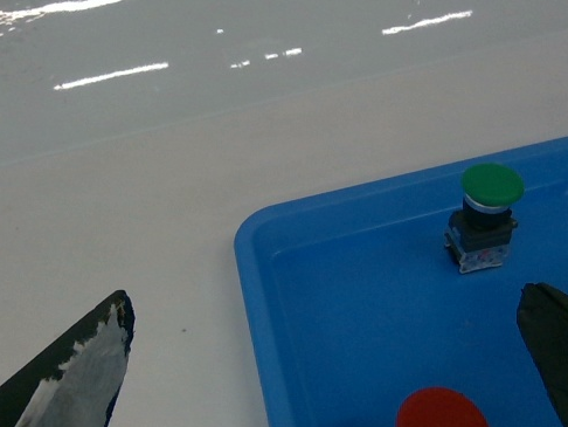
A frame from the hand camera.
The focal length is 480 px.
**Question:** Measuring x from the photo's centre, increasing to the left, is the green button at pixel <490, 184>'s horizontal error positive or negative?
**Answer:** Negative.

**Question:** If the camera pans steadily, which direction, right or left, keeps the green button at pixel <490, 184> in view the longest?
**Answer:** Right.

